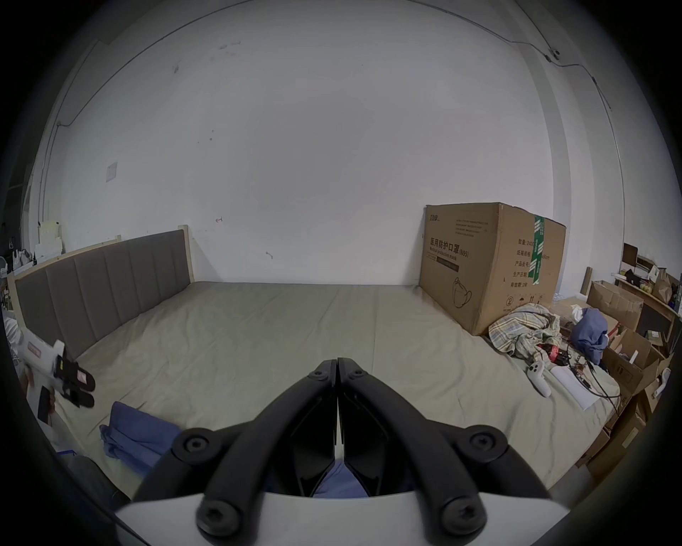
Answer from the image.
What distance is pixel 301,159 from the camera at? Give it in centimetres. 99.7 centimetres
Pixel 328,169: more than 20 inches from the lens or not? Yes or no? Yes
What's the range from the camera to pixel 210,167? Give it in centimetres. 97.2 centimetres
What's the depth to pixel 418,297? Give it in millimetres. 1005 millimetres
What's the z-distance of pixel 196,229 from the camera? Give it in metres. 1.074 metres
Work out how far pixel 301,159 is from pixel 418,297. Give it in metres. 0.988 metres
